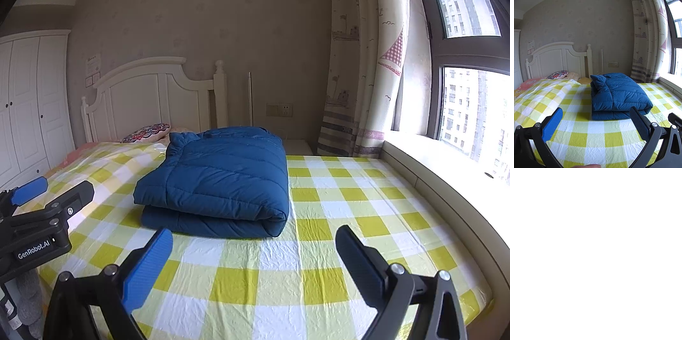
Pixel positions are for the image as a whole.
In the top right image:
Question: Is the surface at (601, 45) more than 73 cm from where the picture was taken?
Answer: yep

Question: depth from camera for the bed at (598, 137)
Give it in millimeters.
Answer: approx. 213 mm

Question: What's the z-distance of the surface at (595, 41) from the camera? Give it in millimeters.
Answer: approx. 1113 mm

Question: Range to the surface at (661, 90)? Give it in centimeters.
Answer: approx. 46.5 cm

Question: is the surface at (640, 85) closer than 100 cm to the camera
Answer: yep

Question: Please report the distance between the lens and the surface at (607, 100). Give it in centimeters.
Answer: approx. 25.3 cm

